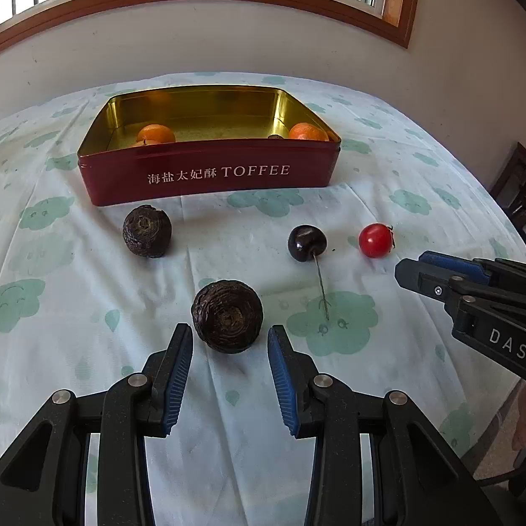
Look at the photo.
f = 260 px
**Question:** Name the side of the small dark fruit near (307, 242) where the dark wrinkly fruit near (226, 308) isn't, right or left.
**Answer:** right

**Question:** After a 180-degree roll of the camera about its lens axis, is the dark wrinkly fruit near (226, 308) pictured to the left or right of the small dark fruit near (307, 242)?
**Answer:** right

